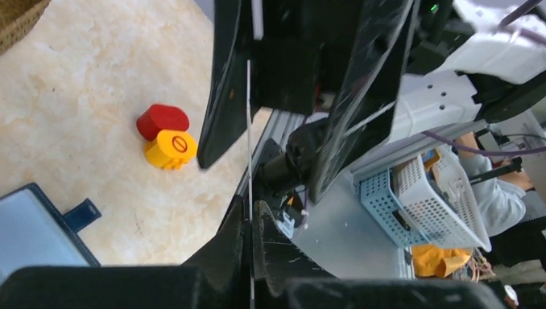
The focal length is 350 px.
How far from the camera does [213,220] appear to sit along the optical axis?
472mm

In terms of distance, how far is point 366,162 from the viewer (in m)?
0.911

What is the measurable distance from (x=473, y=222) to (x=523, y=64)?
0.613 m

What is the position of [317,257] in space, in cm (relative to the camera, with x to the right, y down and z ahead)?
(8.0, 18.8, 63.2)

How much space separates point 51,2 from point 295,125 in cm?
51.7

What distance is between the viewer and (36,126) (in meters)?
0.337

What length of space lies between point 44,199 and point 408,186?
739 millimetres

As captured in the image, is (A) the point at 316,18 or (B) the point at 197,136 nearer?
(A) the point at 316,18

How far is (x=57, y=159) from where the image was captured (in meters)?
0.339

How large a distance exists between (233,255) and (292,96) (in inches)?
6.41

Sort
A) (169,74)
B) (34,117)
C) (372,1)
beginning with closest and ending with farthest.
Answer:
(372,1), (34,117), (169,74)

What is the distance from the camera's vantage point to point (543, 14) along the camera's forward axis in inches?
16.71

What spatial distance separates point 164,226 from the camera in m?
0.405

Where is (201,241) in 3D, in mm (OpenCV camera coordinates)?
(-92, 113, 440)

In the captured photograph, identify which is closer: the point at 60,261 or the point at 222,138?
the point at 222,138

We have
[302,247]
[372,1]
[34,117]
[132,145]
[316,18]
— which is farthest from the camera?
[302,247]

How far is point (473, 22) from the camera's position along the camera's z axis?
336 mm

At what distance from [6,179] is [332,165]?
0.295 metres

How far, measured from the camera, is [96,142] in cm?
38.3

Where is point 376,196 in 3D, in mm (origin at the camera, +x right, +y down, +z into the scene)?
(250, 104, 860)

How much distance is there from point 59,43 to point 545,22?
0.572 metres

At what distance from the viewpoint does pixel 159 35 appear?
1.850ft

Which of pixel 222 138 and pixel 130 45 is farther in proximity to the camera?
pixel 130 45
